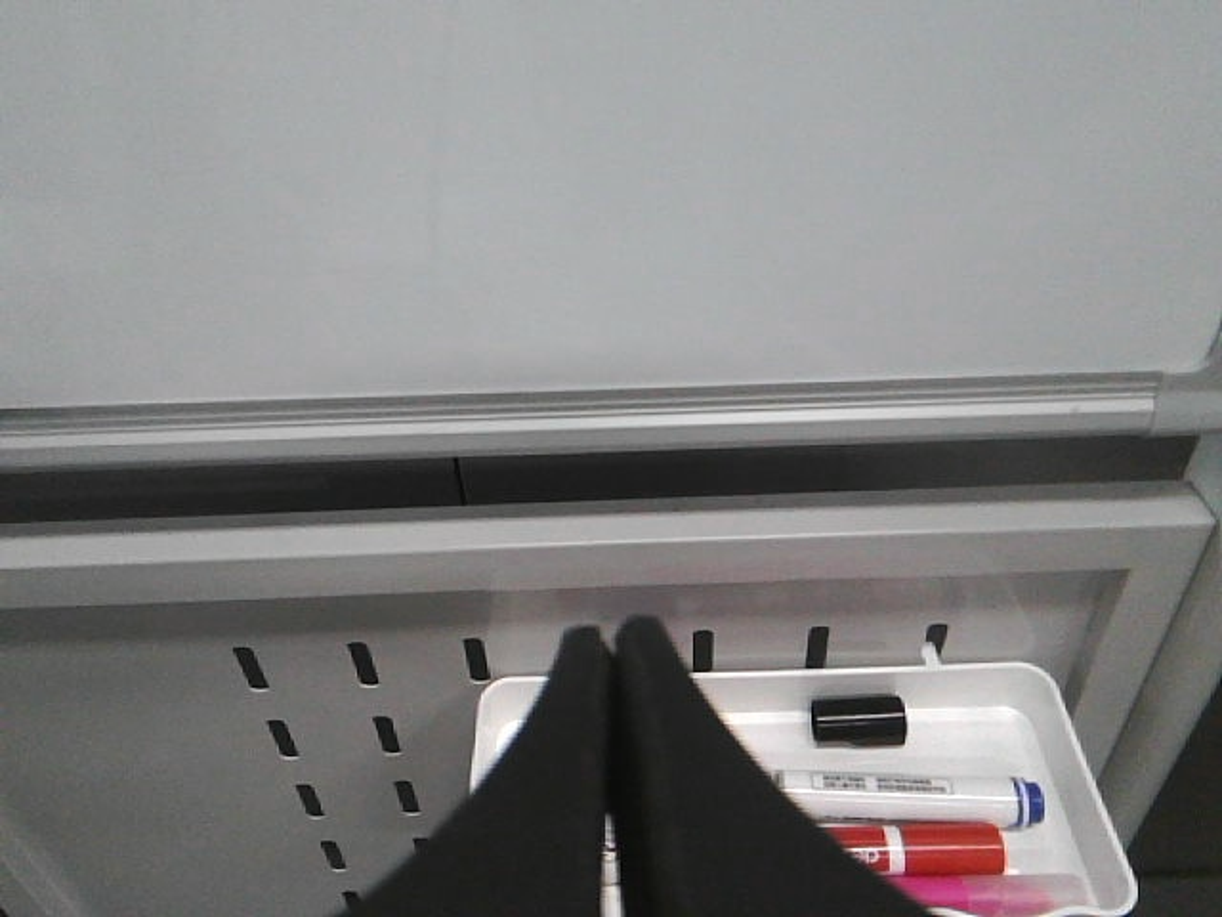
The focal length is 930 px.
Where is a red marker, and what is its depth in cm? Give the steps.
Location: (919, 847)
Edge pixels: (915, 822), (915, 875)
Span in pixels = 875 - 822 = 53 px
True span ≈ 1.6 cm
Depth = focal length * true span / span in pixels = 930 * 1.6 / 53 = 28.1 cm
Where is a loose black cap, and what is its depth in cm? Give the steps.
Location: (858, 721)
Edge pixels: (810, 721), (907, 721)
Span in pixels = 907 - 810 = 97 px
True span ≈ 3.2 cm
Depth = focal length * true span / span in pixels = 930 * 3.2 / 97 = 30.7 cm
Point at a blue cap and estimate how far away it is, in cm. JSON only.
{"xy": [1033, 803], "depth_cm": 29.9}
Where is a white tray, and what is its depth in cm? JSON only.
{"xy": [1066, 738], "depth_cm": 30.8}
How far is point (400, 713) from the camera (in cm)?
33.9
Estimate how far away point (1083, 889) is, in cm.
26.5
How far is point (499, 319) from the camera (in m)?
0.24
